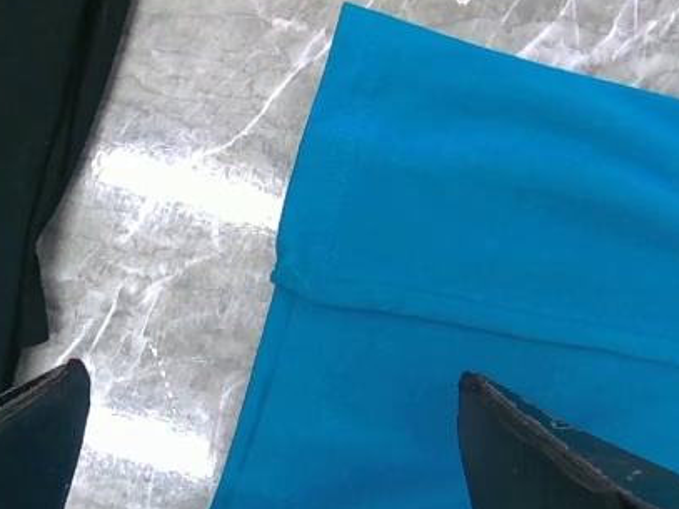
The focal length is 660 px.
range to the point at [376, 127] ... 25.3 centimeters.
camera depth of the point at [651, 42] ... 26.4 centimeters.
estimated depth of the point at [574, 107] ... 25.6 centimeters.
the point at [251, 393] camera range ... 24.7 centimeters.
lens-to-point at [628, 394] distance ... 25.5 centimeters.
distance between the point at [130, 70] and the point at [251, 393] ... 13.1 centimeters.
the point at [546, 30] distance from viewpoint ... 26.1 centimeters.
